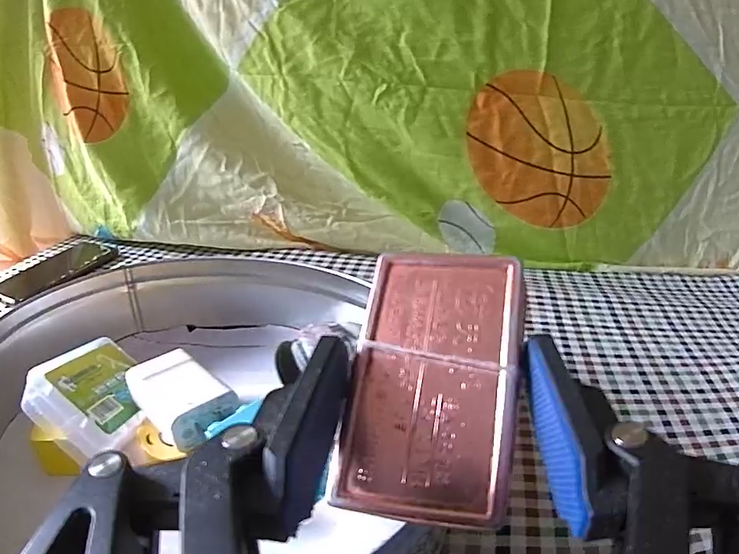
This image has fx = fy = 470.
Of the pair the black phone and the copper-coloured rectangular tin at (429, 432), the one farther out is the black phone.
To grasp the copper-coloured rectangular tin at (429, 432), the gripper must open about 4.1cm.
